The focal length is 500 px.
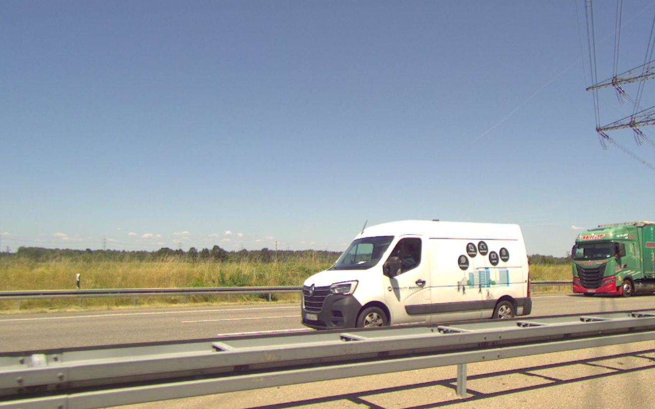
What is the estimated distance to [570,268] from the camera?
12.7m

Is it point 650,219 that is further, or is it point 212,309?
point 650,219

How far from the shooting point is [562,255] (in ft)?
41.1

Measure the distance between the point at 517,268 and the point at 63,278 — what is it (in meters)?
20.0

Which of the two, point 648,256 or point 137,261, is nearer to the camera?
point 137,261

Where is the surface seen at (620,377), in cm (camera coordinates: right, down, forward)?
(360, 204, 585)

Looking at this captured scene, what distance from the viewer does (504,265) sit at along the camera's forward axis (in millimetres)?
11464

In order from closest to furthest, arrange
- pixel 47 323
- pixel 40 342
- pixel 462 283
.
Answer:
pixel 40 342 → pixel 462 283 → pixel 47 323

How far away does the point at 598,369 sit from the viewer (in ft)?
20.6

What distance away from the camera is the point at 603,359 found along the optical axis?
6.96 m

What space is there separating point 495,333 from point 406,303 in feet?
17.7

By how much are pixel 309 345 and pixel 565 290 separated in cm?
1046

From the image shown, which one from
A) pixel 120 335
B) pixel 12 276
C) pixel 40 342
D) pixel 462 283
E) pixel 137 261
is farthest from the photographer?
pixel 137 261

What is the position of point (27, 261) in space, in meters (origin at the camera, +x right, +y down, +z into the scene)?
(-13.61, 2.52, 22.91)

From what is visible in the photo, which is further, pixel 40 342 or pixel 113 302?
pixel 113 302

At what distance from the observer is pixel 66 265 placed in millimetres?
23883

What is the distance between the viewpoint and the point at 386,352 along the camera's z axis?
449cm

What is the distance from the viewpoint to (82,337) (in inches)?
384

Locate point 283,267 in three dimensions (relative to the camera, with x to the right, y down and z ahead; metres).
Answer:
(-2.48, 3.48, 28.26)

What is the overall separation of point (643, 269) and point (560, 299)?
1901 centimetres

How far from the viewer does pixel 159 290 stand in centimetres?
2083

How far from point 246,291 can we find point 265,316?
11.2 metres

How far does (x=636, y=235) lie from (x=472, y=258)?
21.4 meters
